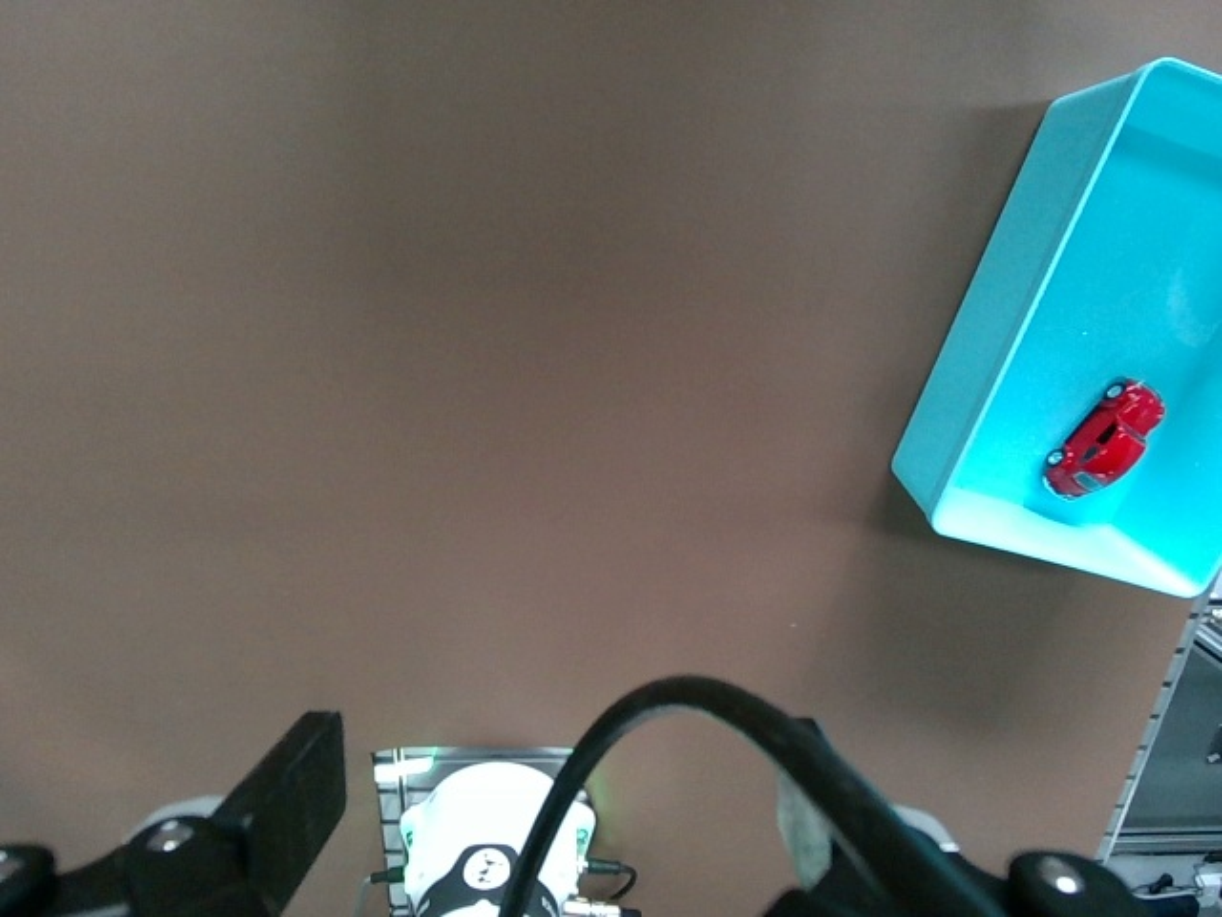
Question: Quick question, how long is the red beetle toy at 1104,447? Answer in a sentence.
Answer: Measured along its longest side, the red beetle toy at 1104,447 is about 10.5 cm.

Question: Find the distance between the blue box at 1096,285 and the red beetle toy at 1104,447. Reply in plain English.
Answer: Straight-line distance, the blue box at 1096,285 to the red beetle toy at 1104,447: 12.9 cm.

